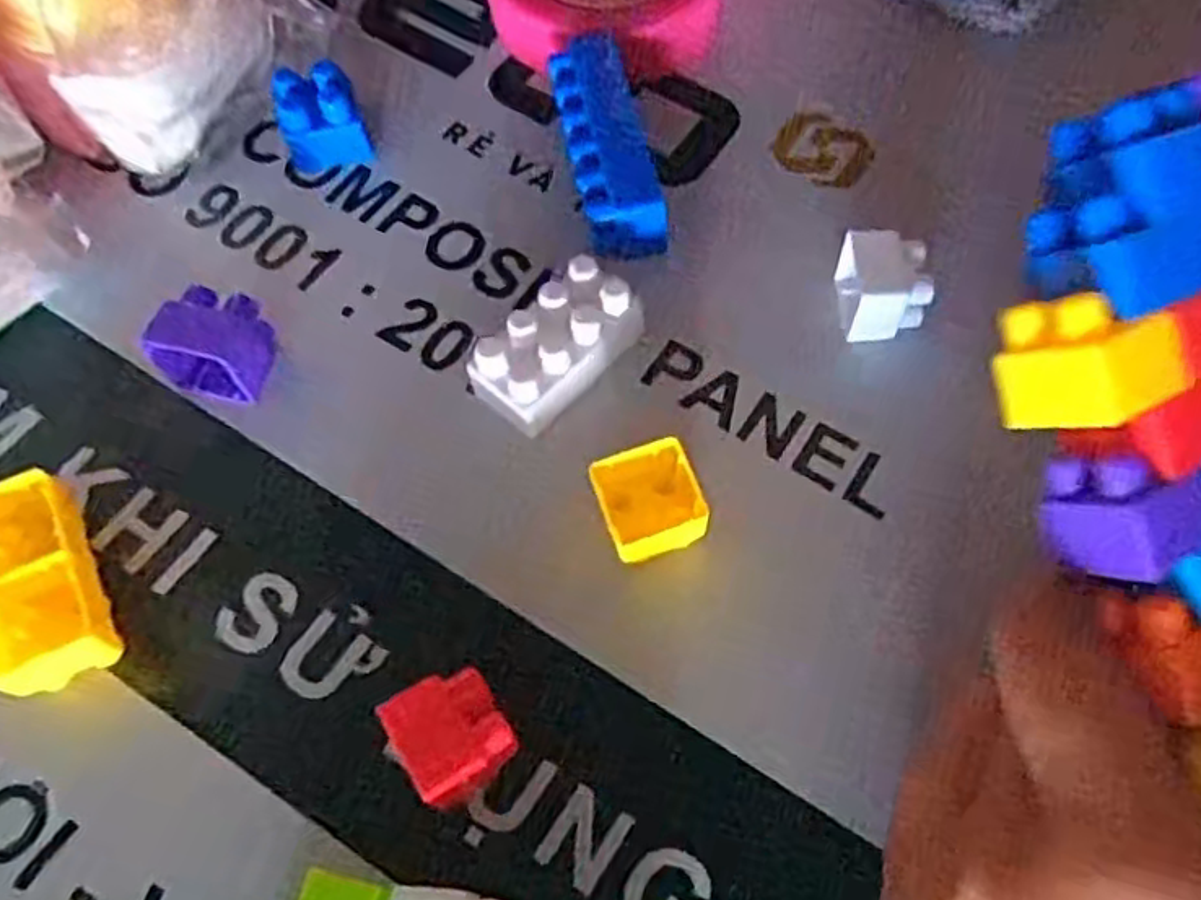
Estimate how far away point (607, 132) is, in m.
0.237
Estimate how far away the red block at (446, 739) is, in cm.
18.4
